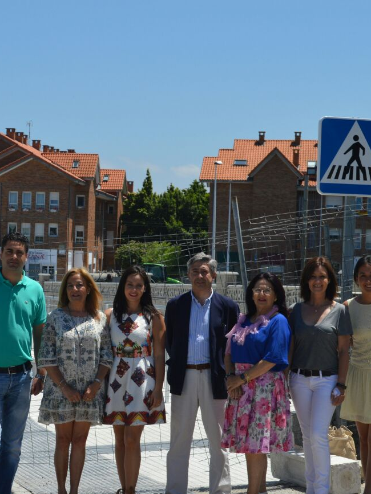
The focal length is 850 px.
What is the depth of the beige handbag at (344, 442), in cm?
712.1
